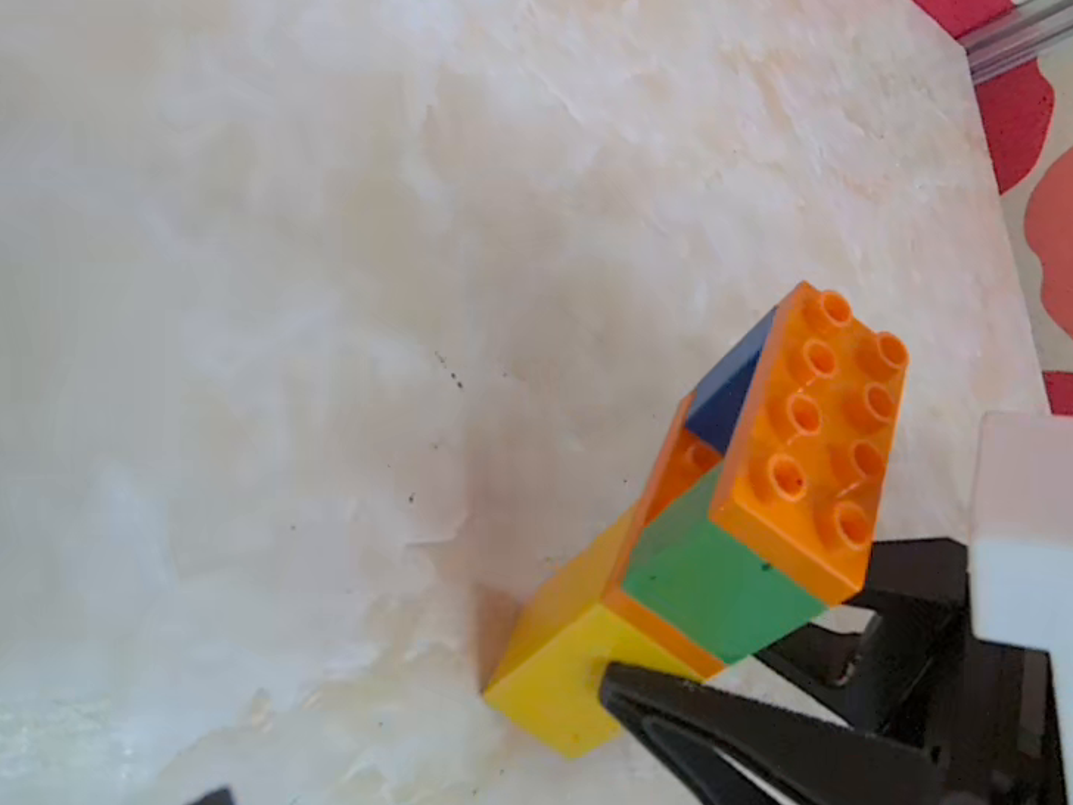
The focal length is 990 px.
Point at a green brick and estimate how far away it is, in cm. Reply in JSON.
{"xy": [699, 577], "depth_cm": 20.0}
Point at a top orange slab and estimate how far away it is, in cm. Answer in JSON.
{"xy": [798, 503], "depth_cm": 17.9}
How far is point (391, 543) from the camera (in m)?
0.278
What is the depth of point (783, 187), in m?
0.522
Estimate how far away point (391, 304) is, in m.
0.303
